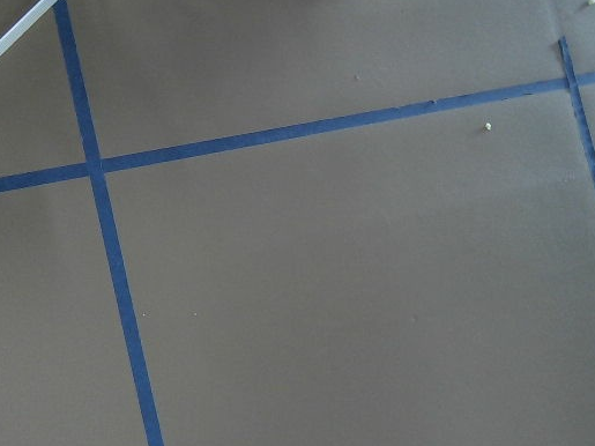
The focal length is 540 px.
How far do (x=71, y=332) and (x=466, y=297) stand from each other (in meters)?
0.296

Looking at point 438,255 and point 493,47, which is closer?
point 438,255

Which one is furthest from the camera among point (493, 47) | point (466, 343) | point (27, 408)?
point (493, 47)

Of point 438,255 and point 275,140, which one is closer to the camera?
point 275,140

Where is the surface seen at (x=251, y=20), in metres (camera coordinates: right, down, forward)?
(-0.035, -0.153, 0.407)

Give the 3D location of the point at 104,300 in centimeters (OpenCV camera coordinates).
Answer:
(-13.2, 5.3, 36.0)

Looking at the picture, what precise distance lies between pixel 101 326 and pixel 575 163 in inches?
16.00

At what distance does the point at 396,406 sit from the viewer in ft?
1.341

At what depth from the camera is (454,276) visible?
43.2 centimetres

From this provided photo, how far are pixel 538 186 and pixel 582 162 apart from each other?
0.050 meters

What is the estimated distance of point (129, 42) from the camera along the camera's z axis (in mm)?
381

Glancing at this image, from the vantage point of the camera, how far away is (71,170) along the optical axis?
36.2 cm

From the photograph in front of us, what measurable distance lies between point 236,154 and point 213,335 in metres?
0.132

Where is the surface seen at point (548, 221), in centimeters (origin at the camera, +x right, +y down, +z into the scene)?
(20.9, -0.1, 45.9)

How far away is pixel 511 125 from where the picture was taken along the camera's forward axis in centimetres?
45.8

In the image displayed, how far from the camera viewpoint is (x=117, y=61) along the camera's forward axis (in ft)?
1.239

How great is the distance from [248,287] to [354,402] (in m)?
0.117

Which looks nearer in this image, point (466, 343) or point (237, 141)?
point (237, 141)

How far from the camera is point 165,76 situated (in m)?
0.386

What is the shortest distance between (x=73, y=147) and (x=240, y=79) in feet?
0.427

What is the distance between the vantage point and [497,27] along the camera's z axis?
46.4cm

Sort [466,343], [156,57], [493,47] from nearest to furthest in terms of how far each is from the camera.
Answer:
1. [156,57]
2. [466,343]
3. [493,47]

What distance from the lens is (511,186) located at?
45.3 cm
